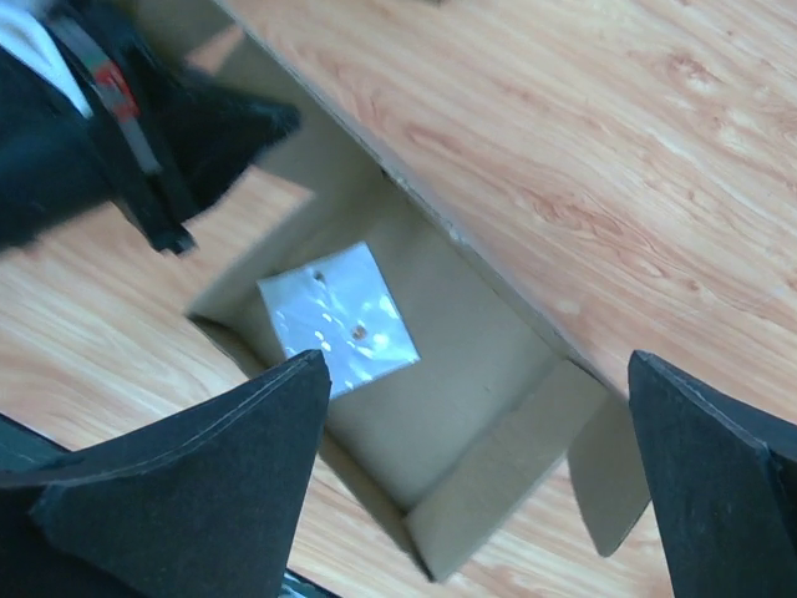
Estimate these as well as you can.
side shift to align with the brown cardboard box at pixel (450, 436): Left by 0.018 m
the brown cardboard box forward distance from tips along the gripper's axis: 0.112 m
